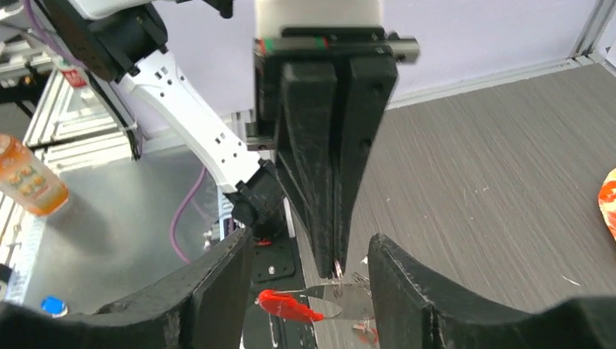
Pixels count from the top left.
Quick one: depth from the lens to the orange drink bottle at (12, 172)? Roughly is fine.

Roughly 25 inches from the viewpoint.

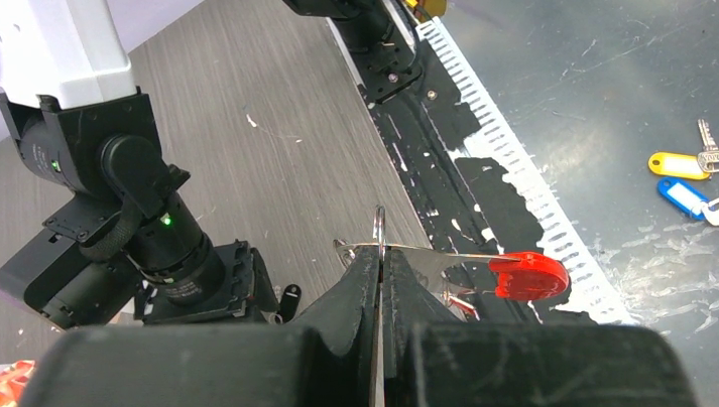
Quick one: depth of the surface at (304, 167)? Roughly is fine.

Roughly 21 inches from the viewpoint.

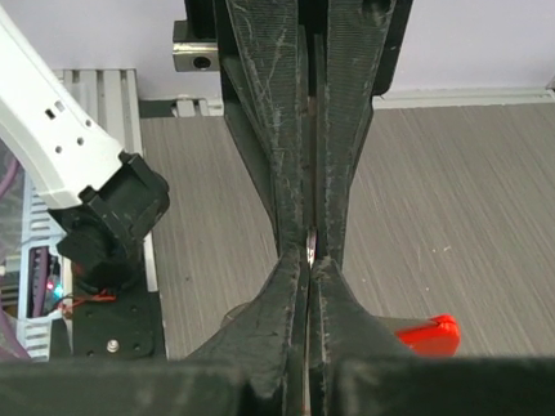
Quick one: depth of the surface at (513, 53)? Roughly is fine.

Roughly 35 inches from the viewpoint.

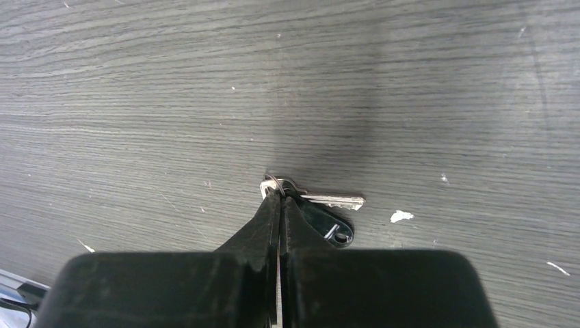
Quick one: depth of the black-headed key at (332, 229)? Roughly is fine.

Roughly 6 inches from the viewpoint.

